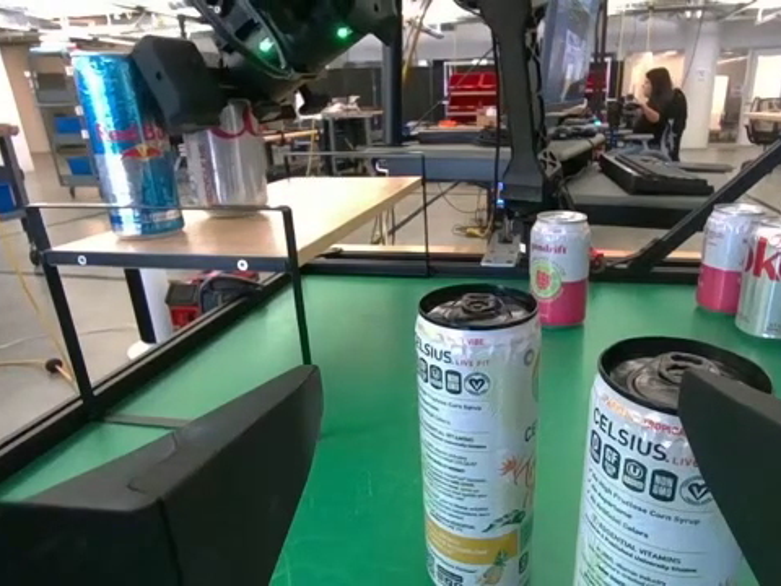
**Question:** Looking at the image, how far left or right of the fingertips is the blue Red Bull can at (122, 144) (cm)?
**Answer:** left: 25.4

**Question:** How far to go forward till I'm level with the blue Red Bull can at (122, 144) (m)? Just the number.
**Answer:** 0.299

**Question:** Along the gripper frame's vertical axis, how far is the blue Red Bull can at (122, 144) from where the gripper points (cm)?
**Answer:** up: 3.0

